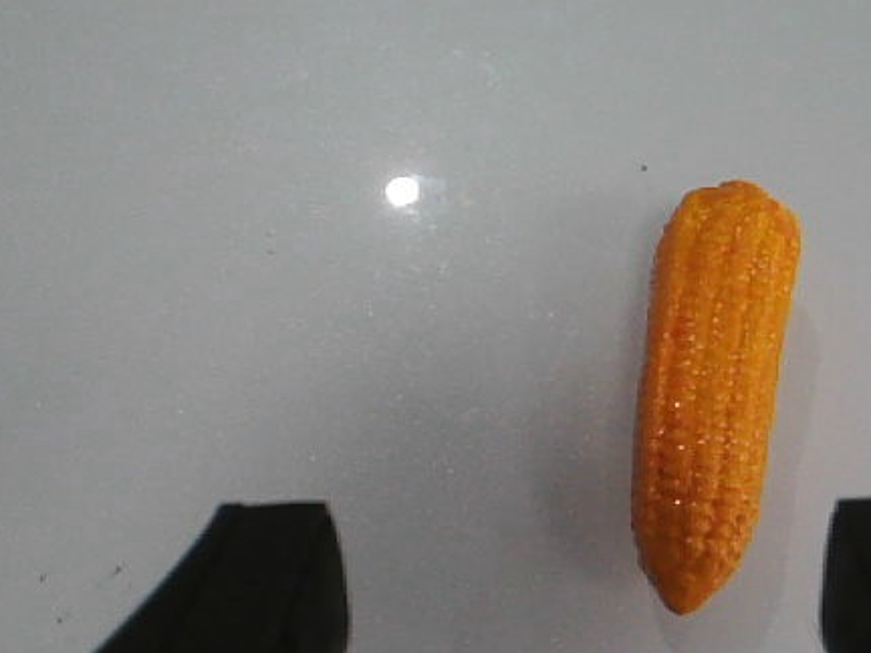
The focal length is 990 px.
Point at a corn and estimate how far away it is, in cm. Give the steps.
Pixel: (730, 242)
Opposite edges: (671, 610), (738, 182)
Size in pixels = √((738 - 671)² + (610 - 182)²) = 433 px
True size ≈ 13.5 cm
Distance from the camera = focal length · true size / size in pixels = 990 · 13.5 / 433 = 30.9 cm
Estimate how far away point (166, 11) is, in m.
0.407
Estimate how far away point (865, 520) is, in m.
0.102
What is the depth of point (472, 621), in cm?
30.6
